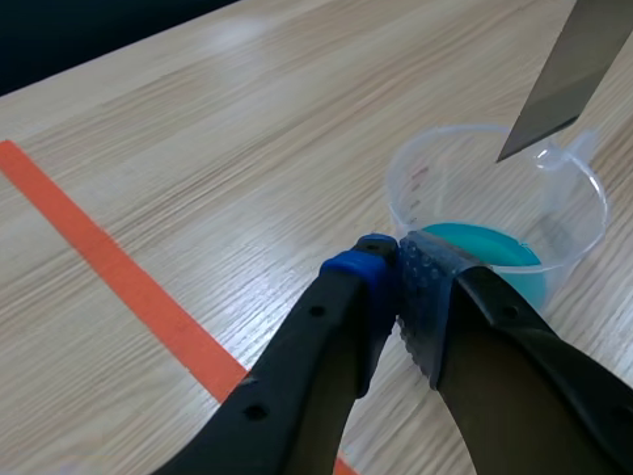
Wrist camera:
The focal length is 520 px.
- Give an estimate of the distance between the surface at column 8, row 434 and the surface at column 233, row 96. (Unit: cm) A rough figure will do. Just the number.
= 28
- Quick one: the surface at column 165, row 307 or the surface at column 275, row 147, which is farther out from the camera?
= surface at column 275, row 147
- Is distance camera to the surface at column 203, row 61 smaller than 70 cm?
= Yes.
- I need to know: is the surface at column 233, row 96 nearer the camera than the surface at column 62, row 351 is?
= No.
- which is deeper the surface at column 8, row 434 or the surface at column 222, row 87
= surface at column 222, row 87
